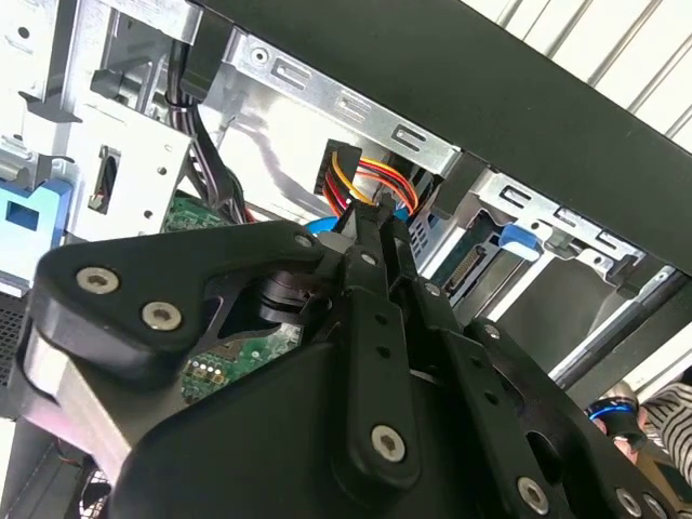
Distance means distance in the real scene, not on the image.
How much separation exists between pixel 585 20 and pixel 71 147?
31.3 cm

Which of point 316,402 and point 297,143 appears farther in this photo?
point 297,143

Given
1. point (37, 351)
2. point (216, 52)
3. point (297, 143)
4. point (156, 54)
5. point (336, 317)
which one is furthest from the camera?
point (297, 143)

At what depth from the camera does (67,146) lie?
0.15m

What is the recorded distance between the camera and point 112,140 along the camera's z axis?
0.15 meters

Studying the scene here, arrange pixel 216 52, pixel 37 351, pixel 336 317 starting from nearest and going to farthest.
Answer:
pixel 37 351
pixel 336 317
pixel 216 52

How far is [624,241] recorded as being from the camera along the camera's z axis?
0.553ft

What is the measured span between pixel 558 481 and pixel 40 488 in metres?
0.40

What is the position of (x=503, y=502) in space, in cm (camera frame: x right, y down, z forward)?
(2.4, 3.7, 6.3)

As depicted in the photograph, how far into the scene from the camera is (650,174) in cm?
15.0

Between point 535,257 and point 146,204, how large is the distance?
15.9cm

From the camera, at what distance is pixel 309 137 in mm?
315

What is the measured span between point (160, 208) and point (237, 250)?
87 mm

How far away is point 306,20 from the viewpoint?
125mm

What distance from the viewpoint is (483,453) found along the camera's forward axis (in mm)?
71

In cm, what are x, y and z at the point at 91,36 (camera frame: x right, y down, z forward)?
(-8.1, -7.1, 13.6)

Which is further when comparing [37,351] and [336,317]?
[336,317]

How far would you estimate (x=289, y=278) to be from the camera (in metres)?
0.11

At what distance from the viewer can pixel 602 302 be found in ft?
0.67

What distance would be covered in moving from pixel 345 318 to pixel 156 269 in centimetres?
3.8

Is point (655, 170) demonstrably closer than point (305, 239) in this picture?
No

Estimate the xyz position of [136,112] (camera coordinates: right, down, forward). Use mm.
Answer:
(-72, -50, 148)

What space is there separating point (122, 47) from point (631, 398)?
1.742ft
